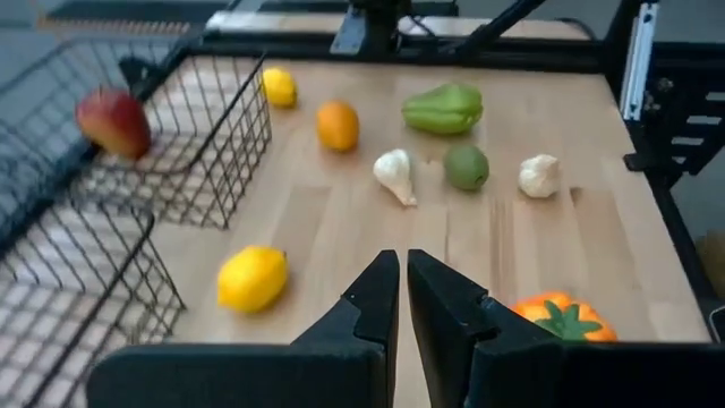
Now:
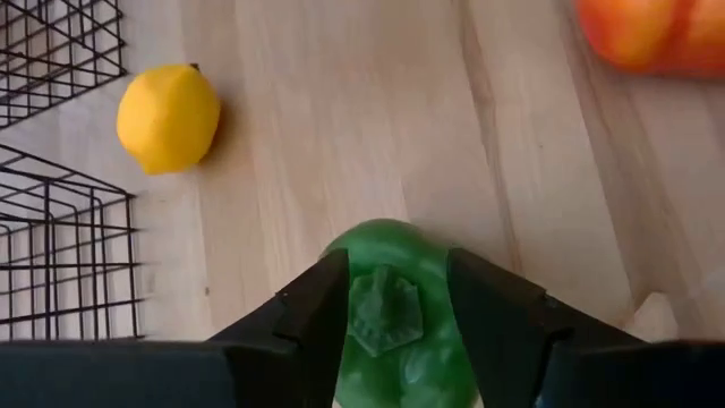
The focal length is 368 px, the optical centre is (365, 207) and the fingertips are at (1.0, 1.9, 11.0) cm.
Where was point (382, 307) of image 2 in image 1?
out of view
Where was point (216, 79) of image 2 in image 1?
[290, 260]
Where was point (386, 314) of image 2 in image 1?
out of view
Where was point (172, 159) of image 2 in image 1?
[244, 303]
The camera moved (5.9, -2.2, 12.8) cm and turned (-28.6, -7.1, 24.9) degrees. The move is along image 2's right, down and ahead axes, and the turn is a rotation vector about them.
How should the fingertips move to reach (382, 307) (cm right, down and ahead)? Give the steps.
Match in image 1: out of view, so can't triangulate
Depth by eye: about 11.8 cm
Right of the camera = (x - centre x) * depth / focal length = (382 - 365) * 11.8 / 368 = 0.5 cm
Down from the camera = (y - centre y) * depth / focal length = (307 - 207) * 11.8 / 368 = 3.2 cm
From the fingertips = (right, down, depth) - fingertips = (0.5, 3.2, 11.8) - (1.0, 1.9, 11.0) = (-0.5, 1.3, 0.8) cm
Is that point where the fingertips would close? maybe
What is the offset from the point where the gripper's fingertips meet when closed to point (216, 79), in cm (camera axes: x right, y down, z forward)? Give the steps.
Match in image 1: (290, 260)
Lens distortion: small
Corrected for the turn = (290, 260) rotated by (28.6, 7.1, -24.9) degrees = (323, 95)
Shift in x = 323 - 216 = 107 px
Pixels from centre = 323 - 365 = -42 px
Depth = (focal length * move right - pixels from centre * move ahead) / shift = (368 * 5.9 - (-42) * 12.8) / 107 = (2171.2 - (-537.6)) / 107 = 2708.8 / 107 = 25.3 cm
Right of the camera = (x - centre x) * depth / focal length = (216 - 365) * 25.3 / 368 = -10.2 cm
Down from the camera = (y - centre y) * depth / focal length = (79 - 207) * 25.3 / 368 = -8.8 cm
From the fingertips = (right, down, depth) - fingertips = (-10.2, -8.8, 25.3) - (1.0, 1.9, 11.0) = (-11.2, -10.7, 14.3) cm
Is that point where the fingertips would close? no
